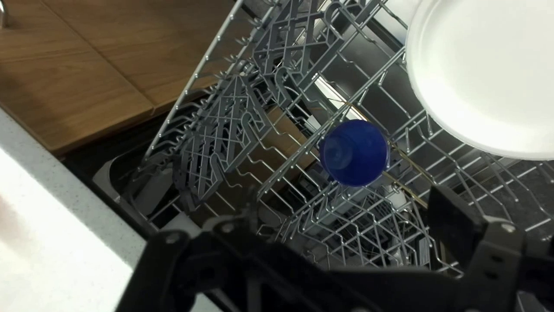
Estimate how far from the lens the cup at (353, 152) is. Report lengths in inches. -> From where the picture was taken, the cup at (353, 152) is about 14.8 inches away.
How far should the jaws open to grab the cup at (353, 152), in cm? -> To fit around the cup at (353, 152), the fingers should spread 7.8 centimetres.
